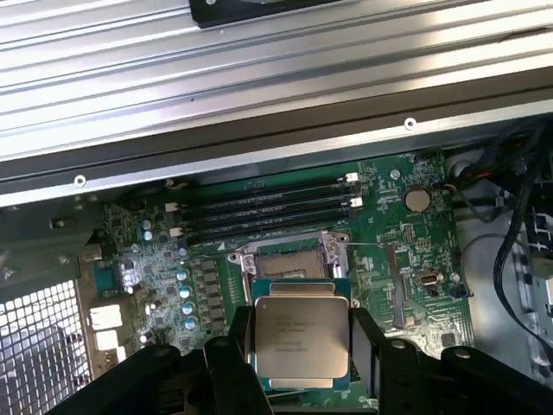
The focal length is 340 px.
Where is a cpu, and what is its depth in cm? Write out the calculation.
Location: (300, 332)
Edges: (301, 281), (301, 388)
Apparent size = 388 - 281 = 107 px
Physical size ~ 4.2 cm
Distance = focal length * physical size / apparent size = 340 * 4.2 / 107 = 13.3 cm
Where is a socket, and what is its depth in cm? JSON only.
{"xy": [289, 259], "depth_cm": 28.5}
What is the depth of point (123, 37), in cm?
31.8
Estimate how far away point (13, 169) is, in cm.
14.0
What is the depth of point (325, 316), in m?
0.137
